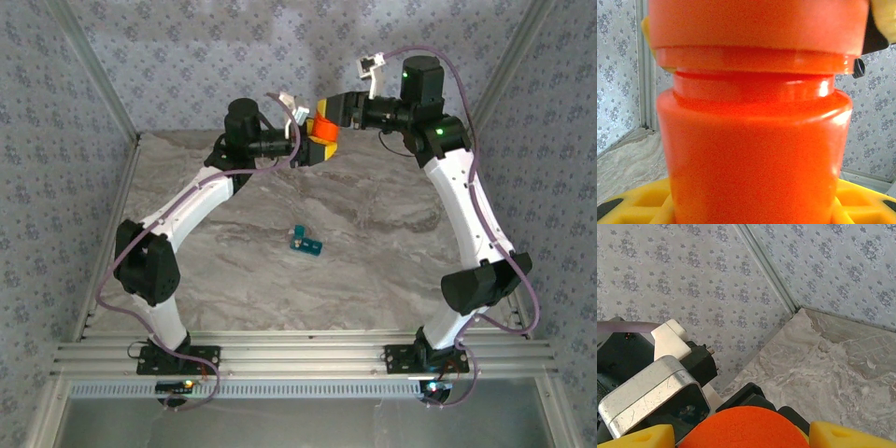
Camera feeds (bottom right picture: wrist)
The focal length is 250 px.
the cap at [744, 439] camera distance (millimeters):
81
